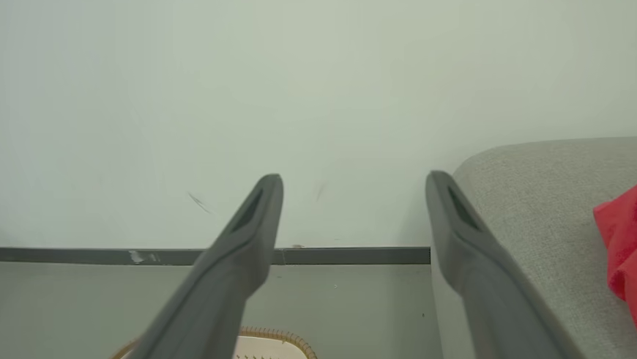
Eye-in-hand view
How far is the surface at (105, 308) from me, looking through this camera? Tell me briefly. The depth is 761 mm.
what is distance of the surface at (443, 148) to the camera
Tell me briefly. I'd estimate 597 mm.
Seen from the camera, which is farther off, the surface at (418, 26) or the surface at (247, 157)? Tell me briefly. the surface at (247, 157)
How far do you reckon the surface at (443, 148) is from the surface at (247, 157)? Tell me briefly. The distance is about 345 mm.
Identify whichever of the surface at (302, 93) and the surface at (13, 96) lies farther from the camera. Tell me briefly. The surface at (13, 96) is deeper.
